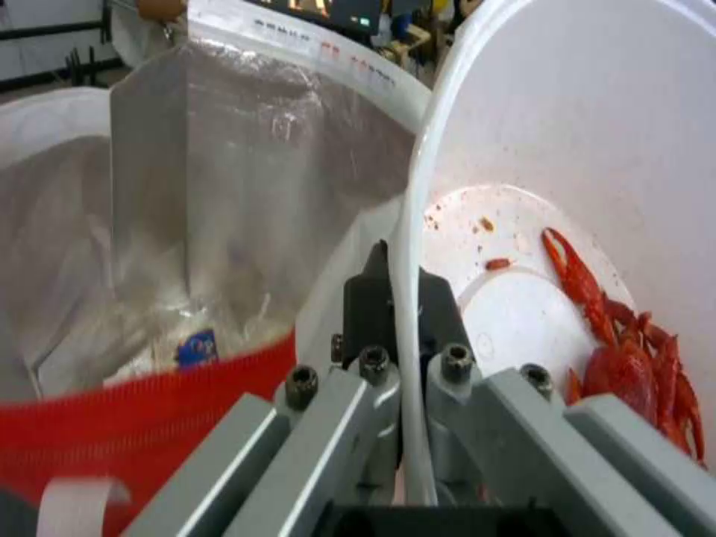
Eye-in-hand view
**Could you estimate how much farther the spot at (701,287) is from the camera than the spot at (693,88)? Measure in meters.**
0.026

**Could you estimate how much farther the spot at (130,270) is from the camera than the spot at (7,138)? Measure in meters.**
0.151

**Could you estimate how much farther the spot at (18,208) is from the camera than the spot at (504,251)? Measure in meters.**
0.045

